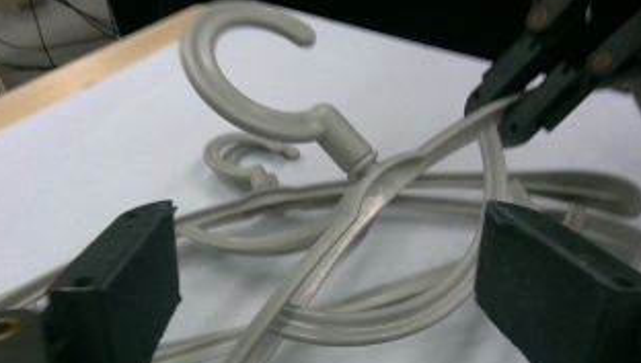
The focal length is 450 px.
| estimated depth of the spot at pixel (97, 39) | 1860 mm. |
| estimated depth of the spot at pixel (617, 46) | 166 mm. |
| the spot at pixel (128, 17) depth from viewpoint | 1378 mm. |
